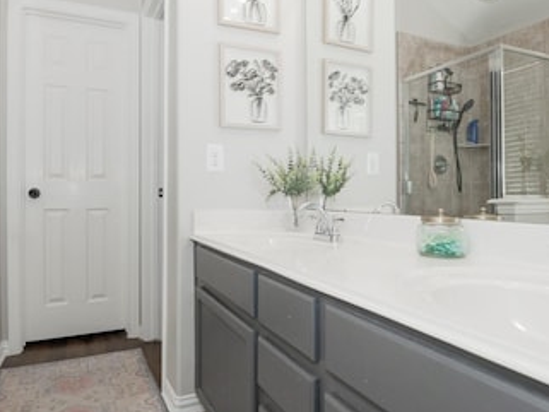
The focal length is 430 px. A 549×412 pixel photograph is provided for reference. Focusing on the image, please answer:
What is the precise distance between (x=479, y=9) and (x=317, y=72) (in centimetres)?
84

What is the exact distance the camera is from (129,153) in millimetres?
2858

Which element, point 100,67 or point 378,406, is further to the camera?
point 100,67

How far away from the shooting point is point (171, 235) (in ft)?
6.34

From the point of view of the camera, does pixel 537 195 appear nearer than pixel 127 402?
Yes

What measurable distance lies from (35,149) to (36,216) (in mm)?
421

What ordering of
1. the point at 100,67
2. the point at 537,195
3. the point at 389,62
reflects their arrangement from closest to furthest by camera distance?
the point at 537,195 < the point at 389,62 < the point at 100,67

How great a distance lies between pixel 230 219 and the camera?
194cm

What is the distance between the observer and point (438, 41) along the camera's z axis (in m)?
1.39

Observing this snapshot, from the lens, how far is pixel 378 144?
5.57 ft

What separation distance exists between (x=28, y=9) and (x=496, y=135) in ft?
8.96

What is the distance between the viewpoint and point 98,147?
2.79m

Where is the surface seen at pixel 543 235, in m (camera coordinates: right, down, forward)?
(0.65, 0.07, 1.06)

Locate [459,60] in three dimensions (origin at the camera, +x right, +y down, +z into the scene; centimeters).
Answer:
(56, -44, 130)

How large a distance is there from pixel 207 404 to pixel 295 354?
2.77ft

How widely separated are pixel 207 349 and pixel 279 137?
1.01 m

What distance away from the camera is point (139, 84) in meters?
2.81

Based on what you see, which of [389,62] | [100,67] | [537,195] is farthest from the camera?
[100,67]

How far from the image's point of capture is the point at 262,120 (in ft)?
6.55

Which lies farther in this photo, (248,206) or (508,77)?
(248,206)

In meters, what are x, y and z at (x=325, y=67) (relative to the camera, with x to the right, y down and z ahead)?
(0.23, -0.64, 1.94)

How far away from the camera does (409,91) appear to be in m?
1.52

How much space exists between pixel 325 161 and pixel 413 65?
1.88 ft
